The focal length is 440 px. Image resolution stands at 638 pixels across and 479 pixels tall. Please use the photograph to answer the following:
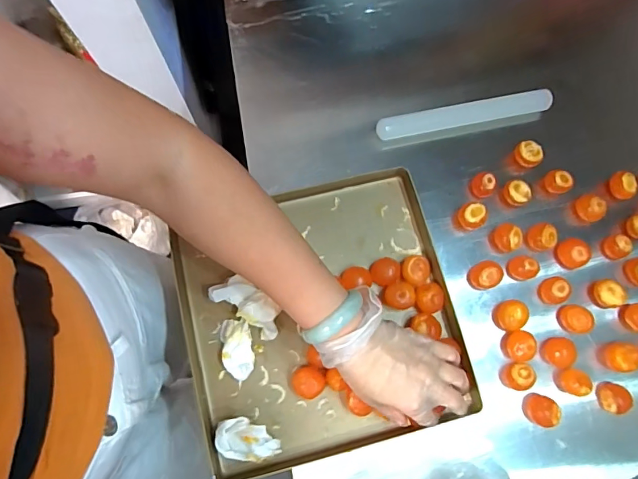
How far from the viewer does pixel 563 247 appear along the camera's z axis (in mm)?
519

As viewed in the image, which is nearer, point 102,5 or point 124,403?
point 124,403

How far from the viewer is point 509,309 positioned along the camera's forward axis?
1.607 ft

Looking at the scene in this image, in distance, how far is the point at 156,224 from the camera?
1285 millimetres

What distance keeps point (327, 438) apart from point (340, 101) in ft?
2.589

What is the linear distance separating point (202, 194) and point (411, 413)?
0.854 ft

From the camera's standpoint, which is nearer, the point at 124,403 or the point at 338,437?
the point at 124,403

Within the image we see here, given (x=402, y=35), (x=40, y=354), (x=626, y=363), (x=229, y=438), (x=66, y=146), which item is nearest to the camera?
(x=66, y=146)

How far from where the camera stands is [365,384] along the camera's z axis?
1.268 ft

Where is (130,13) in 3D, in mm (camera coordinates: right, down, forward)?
(-263, -315, 615)

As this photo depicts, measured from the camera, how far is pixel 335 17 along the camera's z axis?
59.1cm

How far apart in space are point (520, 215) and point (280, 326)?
0.317 metres

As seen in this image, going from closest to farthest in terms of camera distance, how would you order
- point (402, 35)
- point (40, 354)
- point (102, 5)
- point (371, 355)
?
point (40, 354) → point (371, 355) → point (102, 5) → point (402, 35)

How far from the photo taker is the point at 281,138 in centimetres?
111.7

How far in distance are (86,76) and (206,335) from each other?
309mm

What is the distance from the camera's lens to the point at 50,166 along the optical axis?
0.741 ft

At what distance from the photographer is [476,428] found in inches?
42.09

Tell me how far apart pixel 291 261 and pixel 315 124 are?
0.813 metres

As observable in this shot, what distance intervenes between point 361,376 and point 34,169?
11.36 inches

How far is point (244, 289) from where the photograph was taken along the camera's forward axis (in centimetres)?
46.8

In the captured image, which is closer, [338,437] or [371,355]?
[371,355]

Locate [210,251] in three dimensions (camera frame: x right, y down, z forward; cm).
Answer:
(-8.2, 0.9, 33.2)

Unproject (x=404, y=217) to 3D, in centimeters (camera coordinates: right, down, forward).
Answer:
(10.1, -2.7, 52.2)
